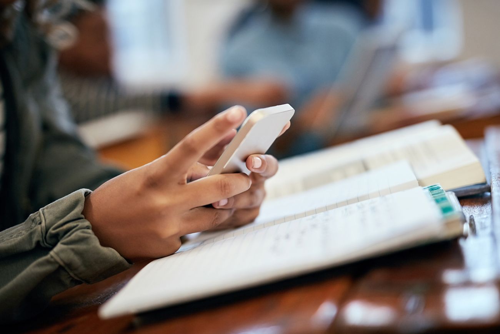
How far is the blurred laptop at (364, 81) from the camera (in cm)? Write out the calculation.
Edges: (392, 26), (331, 137)
Actual size ~ 33.0 cm
Size in pixels = sqrt((392 - 331)**2 + (137 - 26)**2) = 127 px
Focal length ~ 480 px
Depth = focal length * actual size / size in pixels = 480 * 33.0 / 127 = 124.7 cm
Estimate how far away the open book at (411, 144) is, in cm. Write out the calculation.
Edges: (265, 183), (484, 172)
Actual size ~ 24.5 cm
Size in pixels = sqrt((484 - 265)**2 + (183 - 172)**2) = 219 px
Depth = focal length * actual size / size in pixels = 480 * 24.5 / 219 = 53.7 cm
